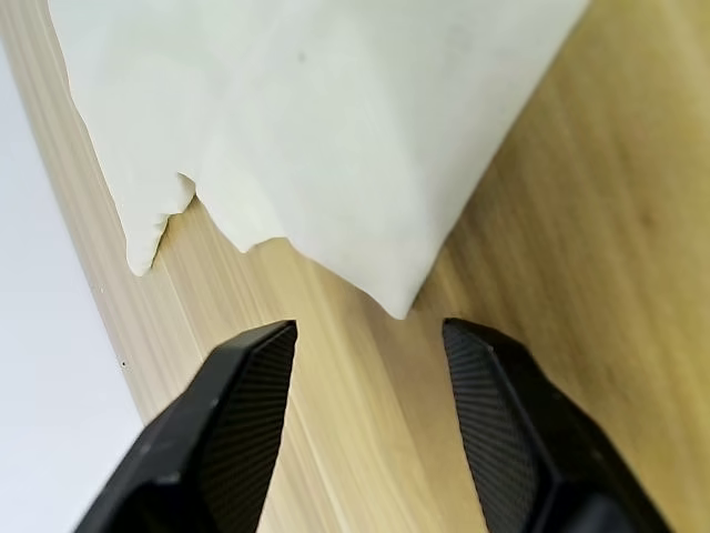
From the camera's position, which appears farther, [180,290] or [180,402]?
[180,290]

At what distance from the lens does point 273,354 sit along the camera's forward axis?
79 mm

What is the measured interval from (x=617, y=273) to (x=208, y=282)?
0.190 m

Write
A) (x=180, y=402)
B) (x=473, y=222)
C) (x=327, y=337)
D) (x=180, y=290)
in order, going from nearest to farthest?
(x=180, y=402) → (x=473, y=222) → (x=327, y=337) → (x=180, y=290)

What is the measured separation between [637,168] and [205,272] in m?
0.194

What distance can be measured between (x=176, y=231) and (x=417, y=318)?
17.0 cm

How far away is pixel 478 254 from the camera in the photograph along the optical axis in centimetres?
8.8

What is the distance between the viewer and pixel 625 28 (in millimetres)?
64

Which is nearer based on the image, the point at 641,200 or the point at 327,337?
the point at 641,200

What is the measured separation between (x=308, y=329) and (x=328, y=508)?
4.00 inches

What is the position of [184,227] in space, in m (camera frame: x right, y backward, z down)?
(-0.103, -0.198, -0.036)

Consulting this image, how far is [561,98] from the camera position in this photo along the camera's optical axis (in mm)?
72

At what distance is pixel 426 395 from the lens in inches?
4.54

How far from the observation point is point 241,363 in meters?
0.068

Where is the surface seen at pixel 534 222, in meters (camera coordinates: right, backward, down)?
(0.041, -0.079, -0.015)

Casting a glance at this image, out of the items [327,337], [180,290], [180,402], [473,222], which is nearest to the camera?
[180,402]

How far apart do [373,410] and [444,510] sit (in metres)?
0.043

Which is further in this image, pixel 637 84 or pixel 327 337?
pixel 327 337

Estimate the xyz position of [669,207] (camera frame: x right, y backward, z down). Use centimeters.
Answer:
(6.2, -6.7, -1.6)

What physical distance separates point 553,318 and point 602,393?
2.1 cm

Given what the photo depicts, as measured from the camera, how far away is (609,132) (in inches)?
2.72

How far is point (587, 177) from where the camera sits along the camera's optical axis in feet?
0.236

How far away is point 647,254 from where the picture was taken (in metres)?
0.070
